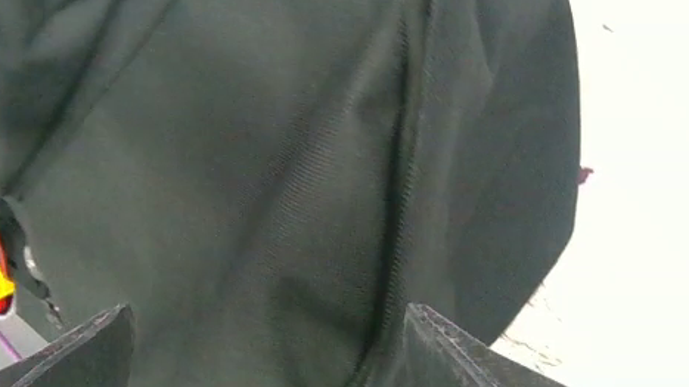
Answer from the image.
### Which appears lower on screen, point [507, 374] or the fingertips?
point [507, 374]

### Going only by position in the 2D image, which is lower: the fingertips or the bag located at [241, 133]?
the fingertips

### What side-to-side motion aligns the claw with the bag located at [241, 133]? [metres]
0.010 m to the left

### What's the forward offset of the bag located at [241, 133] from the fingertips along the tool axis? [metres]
0.076 m

